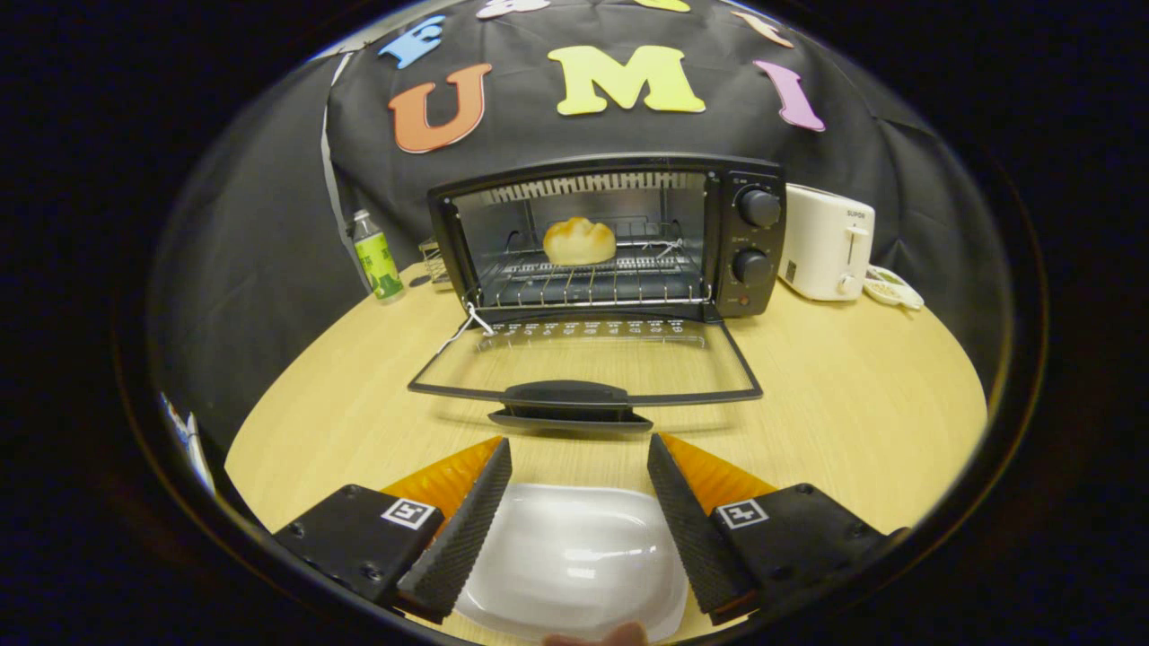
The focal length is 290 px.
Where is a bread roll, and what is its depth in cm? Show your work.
Position in the image: (576, 240)
Endpoints: (544, 241), (615, 241)
Apparent size = 615 - 544 = 71 px
Physical size ≈ 7.0 cm
Depth = focal length · physical size / apparent size = 290 · 7.0 / 71 = 28.6 cm
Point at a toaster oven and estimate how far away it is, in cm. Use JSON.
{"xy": [588, 342], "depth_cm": 28.2}
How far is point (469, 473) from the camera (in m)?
0.10
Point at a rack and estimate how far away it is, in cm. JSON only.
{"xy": [652, 272], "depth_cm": 33.2}
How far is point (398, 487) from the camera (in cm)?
7.8
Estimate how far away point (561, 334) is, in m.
0.30
